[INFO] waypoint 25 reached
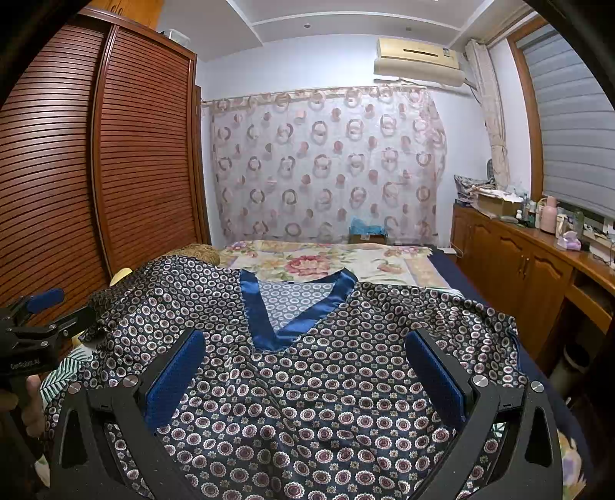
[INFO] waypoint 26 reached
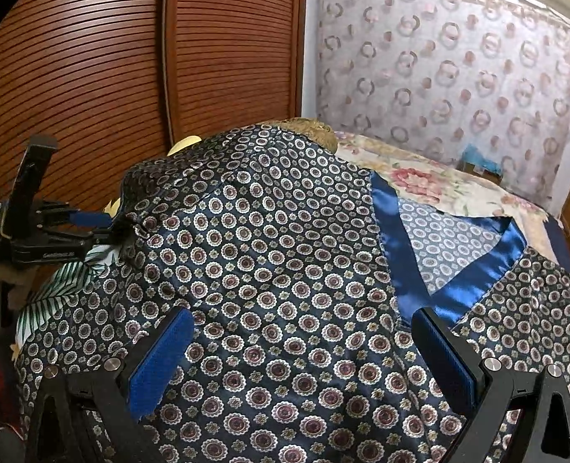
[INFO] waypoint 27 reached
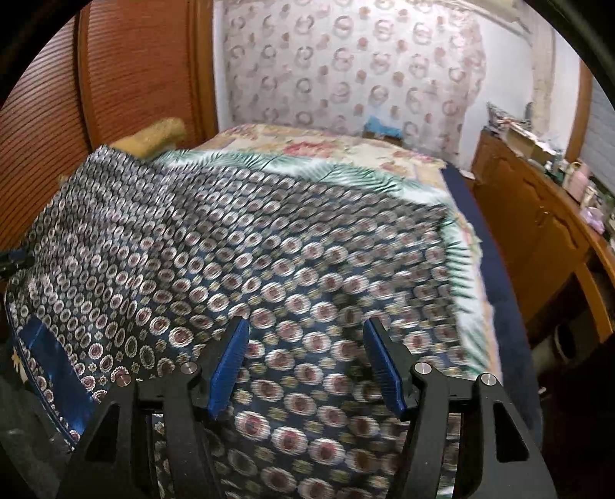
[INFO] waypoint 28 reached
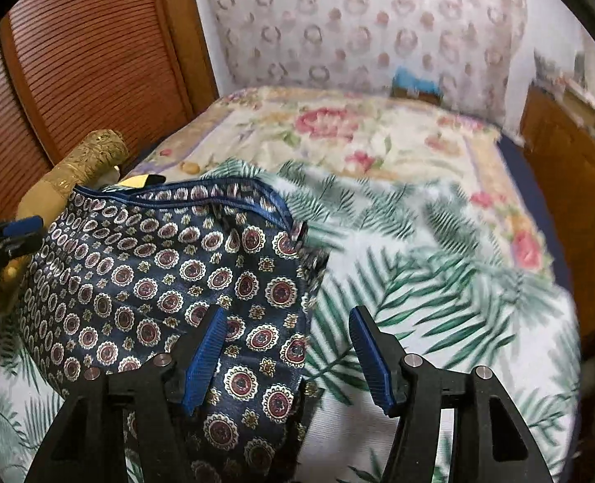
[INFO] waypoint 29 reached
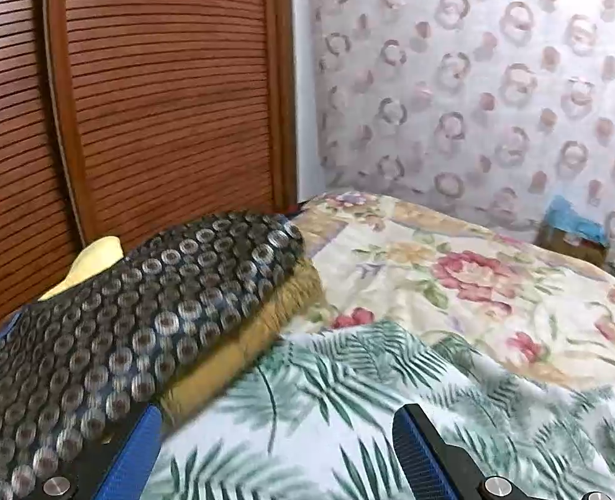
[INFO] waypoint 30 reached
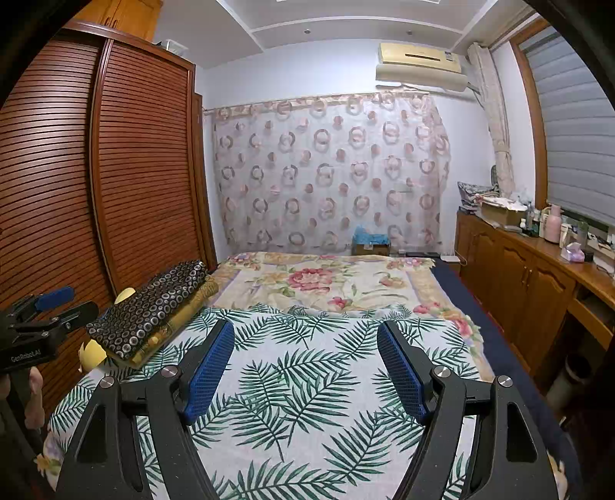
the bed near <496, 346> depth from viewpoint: 0.6 m
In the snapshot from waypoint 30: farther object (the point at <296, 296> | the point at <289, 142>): The point at <289, 142>
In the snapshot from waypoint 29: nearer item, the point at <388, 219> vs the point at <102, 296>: The point at <102, 296>
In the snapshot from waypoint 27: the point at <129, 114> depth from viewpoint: 0.7 m
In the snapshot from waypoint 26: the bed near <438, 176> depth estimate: 1.1 m
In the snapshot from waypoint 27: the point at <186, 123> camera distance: 1.0 m
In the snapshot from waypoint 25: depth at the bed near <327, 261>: 1.4 m
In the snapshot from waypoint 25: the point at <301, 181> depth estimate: 2.2 m
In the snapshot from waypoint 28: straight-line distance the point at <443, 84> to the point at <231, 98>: 1.4 m
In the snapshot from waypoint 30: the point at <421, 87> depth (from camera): 1.7 m
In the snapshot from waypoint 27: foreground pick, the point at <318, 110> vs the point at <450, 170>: The point at <450, 170>
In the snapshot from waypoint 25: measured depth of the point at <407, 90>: 1.7 m
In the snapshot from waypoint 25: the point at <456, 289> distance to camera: 1.0 m
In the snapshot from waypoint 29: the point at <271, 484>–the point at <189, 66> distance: 0.9 m
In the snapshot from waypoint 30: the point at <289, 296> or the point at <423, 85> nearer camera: The point at <289, 296>
